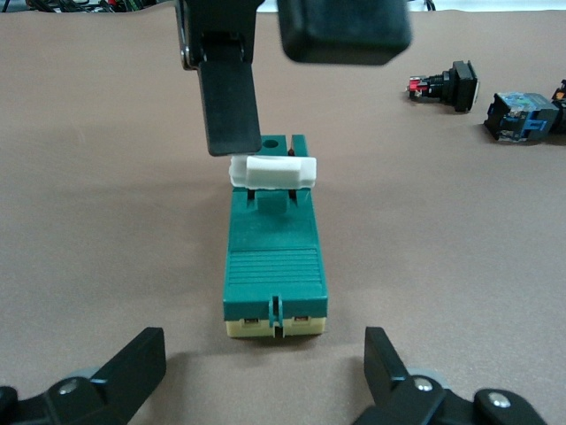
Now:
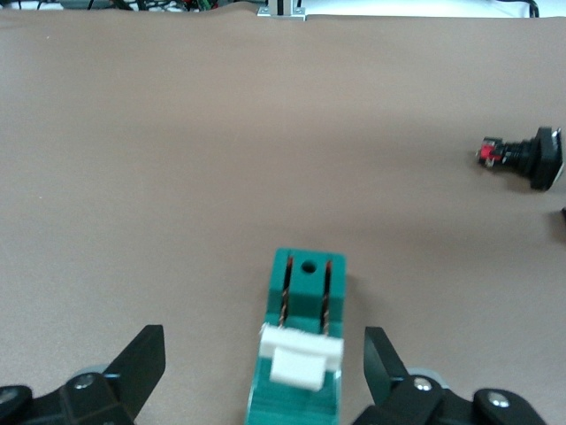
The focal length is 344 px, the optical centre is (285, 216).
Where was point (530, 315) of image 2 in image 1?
[476, 191]
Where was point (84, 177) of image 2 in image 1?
[13, 136]
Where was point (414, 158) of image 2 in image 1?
[352, 99]
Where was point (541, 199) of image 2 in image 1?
[465, 117]
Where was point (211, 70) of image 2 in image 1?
[146, 51]
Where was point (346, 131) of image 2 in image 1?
[286, 85]
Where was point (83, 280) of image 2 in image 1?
[21, 216]
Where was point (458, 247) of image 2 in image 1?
[405, 153]
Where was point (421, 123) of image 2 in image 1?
[354, 76]
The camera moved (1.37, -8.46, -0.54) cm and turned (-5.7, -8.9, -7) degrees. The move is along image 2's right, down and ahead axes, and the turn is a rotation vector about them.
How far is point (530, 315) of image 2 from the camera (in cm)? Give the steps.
Match in image 1: (476, 191)
Lens distortion: small
Without the rotation = (476, 191) rotated by (5.7, 8.9, 7) degrees = (560, 182)
Parallax in y = 182 − 315 = -133 px
Pixels from centre = 182 − 216 = -34 px
Depth = (focal length × move down − pixels from centre × move ahead) / parallax = (344 × (-8.46) − (-34) × (-0.54)) / (-133) = (-2910.24 − 18.36) / (-133) = -2928.6 / (-133) = 22.0 cm
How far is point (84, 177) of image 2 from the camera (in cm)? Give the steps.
Match in image 1: (13, 136)
Lens distortion: small
Without the rotation = (13, 136) rotated by (5.7, 8.9, 7) degrees = (97, 81)
Parallax in y = 81 − 177 = -96 px
Pixels from centre = 81 − 216 = -135 px
Depth = (focal length × move down − pixels from centre × move ahead) / parallax = (344 × (-8.46) − (-135) × (-0.54)) / (-96) = (-2910.24 − 72.9) / (-96) = -2983.14 / (-96) = 31.1 cm
